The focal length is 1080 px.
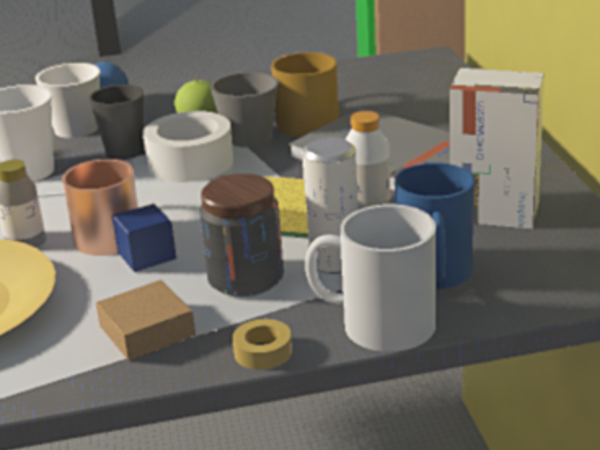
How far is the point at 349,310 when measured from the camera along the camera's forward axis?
997 millimetres

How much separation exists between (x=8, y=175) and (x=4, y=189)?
0.059 feet

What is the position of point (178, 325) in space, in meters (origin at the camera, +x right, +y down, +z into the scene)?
(-0.113, 0.093, 1.018)

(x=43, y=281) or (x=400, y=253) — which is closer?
(x=400, y=253)

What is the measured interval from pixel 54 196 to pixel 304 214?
0.331 m

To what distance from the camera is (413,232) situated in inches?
39.95

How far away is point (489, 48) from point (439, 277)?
0.664 m

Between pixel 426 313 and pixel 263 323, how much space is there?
5.97 inches

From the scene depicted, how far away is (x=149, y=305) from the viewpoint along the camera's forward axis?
3.383 ft

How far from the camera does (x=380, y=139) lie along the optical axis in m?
1.183

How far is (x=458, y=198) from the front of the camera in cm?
103.4

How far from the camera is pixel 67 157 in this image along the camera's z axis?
1.408 m

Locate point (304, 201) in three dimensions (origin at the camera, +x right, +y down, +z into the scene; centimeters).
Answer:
(0.5, -2.6, 118.1)

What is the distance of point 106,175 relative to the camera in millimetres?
1211

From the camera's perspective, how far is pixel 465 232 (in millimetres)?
1059
